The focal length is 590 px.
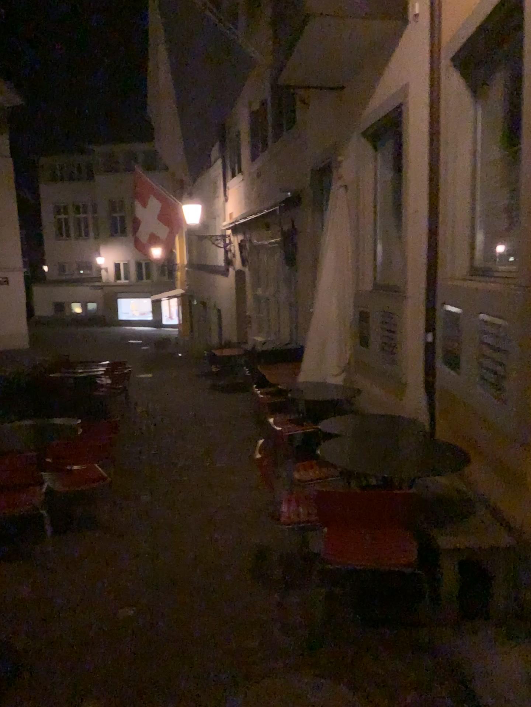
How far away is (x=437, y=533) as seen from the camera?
2.86 meters

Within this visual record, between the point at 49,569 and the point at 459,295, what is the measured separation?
3.03 m

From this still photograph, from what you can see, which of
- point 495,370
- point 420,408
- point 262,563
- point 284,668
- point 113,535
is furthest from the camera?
point 420,408

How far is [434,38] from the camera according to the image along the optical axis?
13.7 feet

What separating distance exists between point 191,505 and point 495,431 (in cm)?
257

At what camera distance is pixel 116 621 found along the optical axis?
9.88 ft

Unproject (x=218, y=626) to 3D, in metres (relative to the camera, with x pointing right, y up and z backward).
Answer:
(-0.22, -1.38, -2.90)

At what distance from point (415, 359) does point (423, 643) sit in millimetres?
2524

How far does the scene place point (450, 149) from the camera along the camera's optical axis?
381 cm

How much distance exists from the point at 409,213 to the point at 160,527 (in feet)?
10.3

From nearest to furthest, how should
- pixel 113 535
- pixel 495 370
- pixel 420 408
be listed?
pixel 495 370 < pixel 113 535 < pixel 420 408

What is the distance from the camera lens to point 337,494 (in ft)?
8.37

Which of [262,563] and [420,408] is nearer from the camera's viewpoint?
[262,563]

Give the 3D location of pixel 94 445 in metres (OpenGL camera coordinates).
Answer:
(-1.16, -0.68, -4.03)

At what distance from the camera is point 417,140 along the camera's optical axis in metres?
4.60

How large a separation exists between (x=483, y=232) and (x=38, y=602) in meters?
3.36

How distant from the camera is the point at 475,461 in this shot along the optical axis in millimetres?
3445

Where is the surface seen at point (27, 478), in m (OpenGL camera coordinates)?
(-1.44, -0.80, -3.59)

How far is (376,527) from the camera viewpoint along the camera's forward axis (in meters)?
2.53

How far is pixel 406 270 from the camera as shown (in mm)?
4879

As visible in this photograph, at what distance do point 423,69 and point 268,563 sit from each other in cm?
368

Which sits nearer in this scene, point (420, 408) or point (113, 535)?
point (113, 535)
